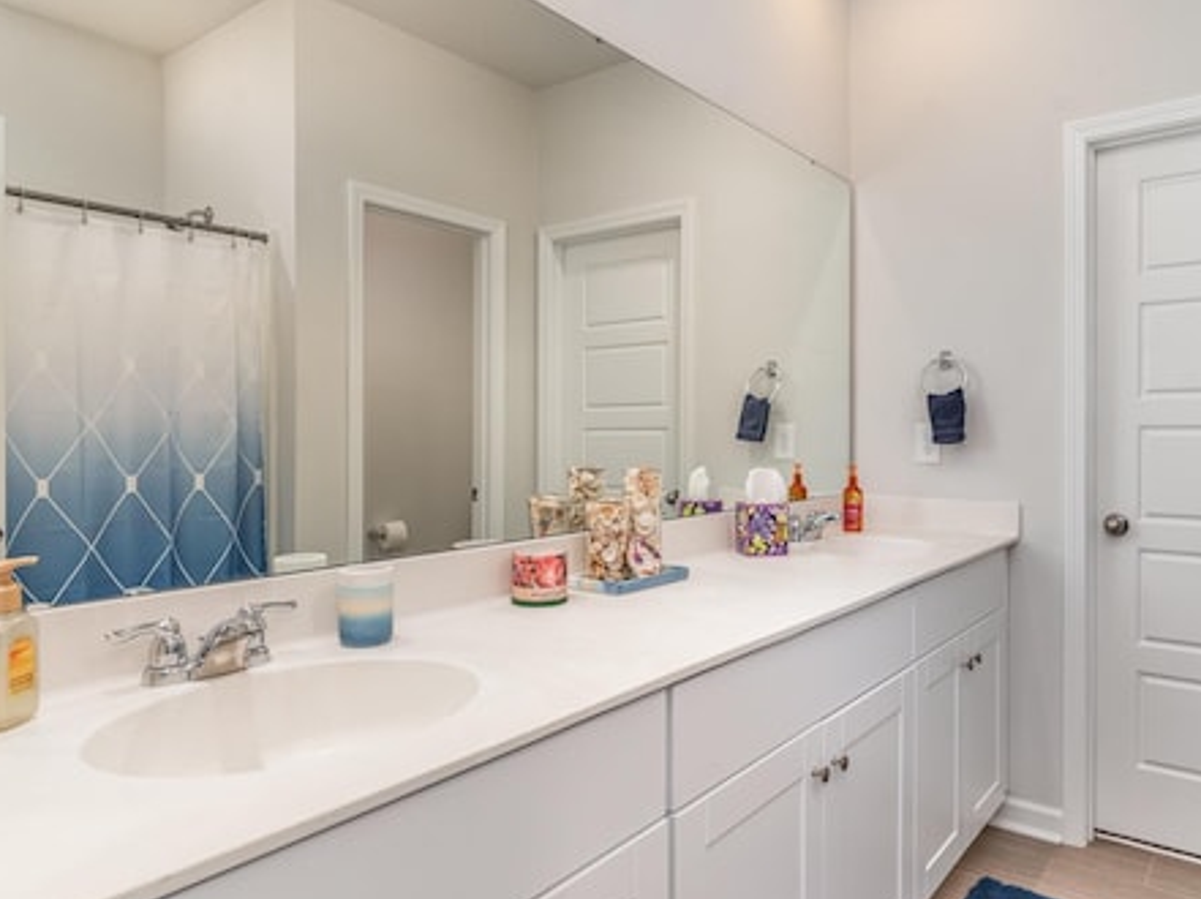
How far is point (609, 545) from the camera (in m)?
1.709
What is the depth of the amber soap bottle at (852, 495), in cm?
264.6
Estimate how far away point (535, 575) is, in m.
1.537
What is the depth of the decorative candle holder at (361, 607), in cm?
125.5
